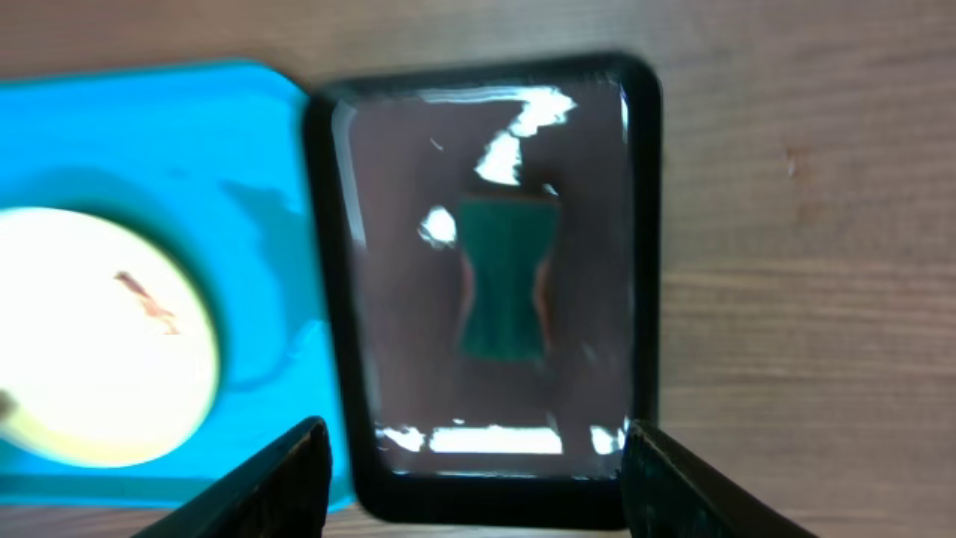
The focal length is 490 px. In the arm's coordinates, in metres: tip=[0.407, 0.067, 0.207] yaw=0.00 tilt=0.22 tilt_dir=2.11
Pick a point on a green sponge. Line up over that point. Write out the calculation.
Green sponge: pixel (505, 224)
Spot straight below the gripper: (515, 244)
Error right in the image ≈ -0.006 m
Error up in the image ≈ 0.011 m
Image right, in the arm's axes = (cos(yaw), sin(yaw)) = (cos(0.00), sin(0.00)) = (1.000, 0.000)
Image up, in the arm's axes = (-sin(yaw), cos(yaw)) = (0.000, 1.000)
Move = error right * image right + error up * image up = -0.006 * (1.000, 0.000) + 0.011 * (0.000, 1.000) = (-0.006, 0.011) m
New position = tip + move = (0.407, 0.067) + (-0.006, 0.011) = (0.401, 0.078) m
Length of the move = sqrt((-0.006)^2 + 0.011^2) = 0.013 m
Lined up to begin with (within 0.02 m)? 0.013 < 0.02, so yes
